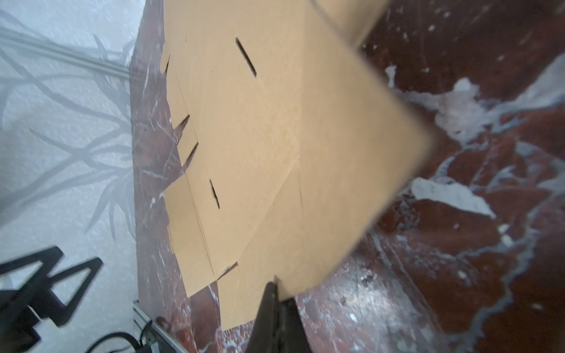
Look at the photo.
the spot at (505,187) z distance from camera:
7.3 cm
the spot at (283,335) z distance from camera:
6.4 cm
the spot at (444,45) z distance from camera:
8.6 cm
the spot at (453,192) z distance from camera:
8.3 cm
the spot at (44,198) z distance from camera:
53.4 cm
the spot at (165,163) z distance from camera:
37.3 cm
